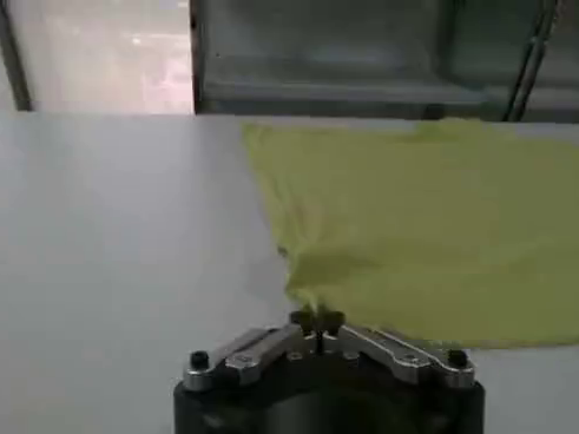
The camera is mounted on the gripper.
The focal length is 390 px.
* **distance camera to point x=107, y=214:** 14.3 inches
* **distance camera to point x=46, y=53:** 57.9 inches
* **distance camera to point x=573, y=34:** 59.8 inches
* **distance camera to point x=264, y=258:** 12.7 inches
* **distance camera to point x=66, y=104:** 61.4 inches
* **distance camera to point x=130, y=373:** 8.4 inches
